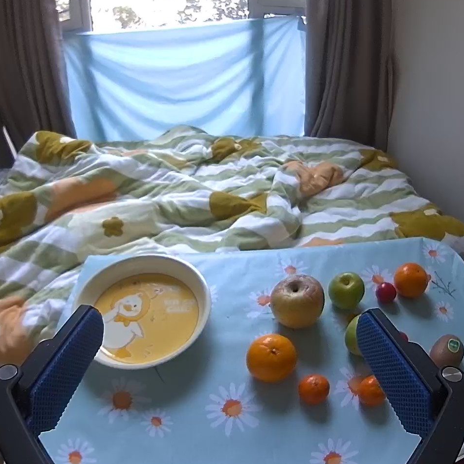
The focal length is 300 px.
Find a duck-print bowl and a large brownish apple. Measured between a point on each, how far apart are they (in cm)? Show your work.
Duck-print bowl: pixel (153, 301), depth: about 42.3 cm
Large brownish apple: pixel (297, 297), depth: about 35.6 cm
Offset across the image: about 19.7 cm
Depth offset = 42.3 - 35.6 = 6.7 cm
Distance = sqrt(offset across the image^2 + depth offset^2) = sqrt(19.7^2 + 6.7^2) = 20.8 cm
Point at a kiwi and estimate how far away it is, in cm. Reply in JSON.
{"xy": [446, 352], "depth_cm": 28.6}
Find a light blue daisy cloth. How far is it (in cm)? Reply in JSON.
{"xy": [185, 433], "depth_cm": 27.1}
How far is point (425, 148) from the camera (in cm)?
107.8
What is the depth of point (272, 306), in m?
0.38
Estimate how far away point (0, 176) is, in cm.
108.2
